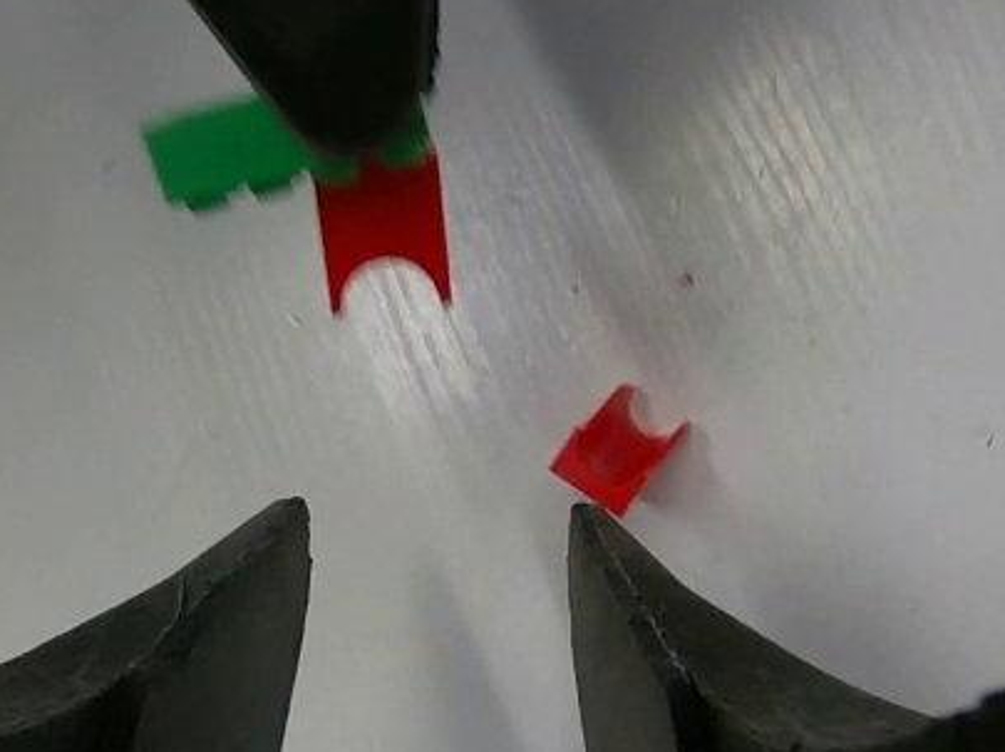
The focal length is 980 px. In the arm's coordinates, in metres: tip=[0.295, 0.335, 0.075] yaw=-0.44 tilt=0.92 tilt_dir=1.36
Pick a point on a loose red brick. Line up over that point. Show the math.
Loose red brick: pixel (619, 445)
Going straight down, the gripper lands at: (528, 495)
Error right in the picture ≈ 0.020 m
Error up in the picture ≈ 0.011 m
Picture right, in the arm's axes = (cos(yaw), sin(yaw)) = (cos(-0.44), sin(-0.44)) = (0.905, -0.426)
Picture up, in the arm's axes = (-sin(yaw), cos(yaw)) = (0.426, 0.905)
Move = error right · picture right + error up · picture up = 0.020 · (0.905, -0.426) + 0.011 · (0.426, 0.905) = (0.023, 0.001) m
New position = tip + move = (0.295, 0.335) + (0.023, 0.001) = (0.318, 0.336) m
Distance to move = √(0.023² + 0.001²) = 0.023 m
Lined up before moving (within 0.02 m)? 0.023 ≥ 0.02, so no
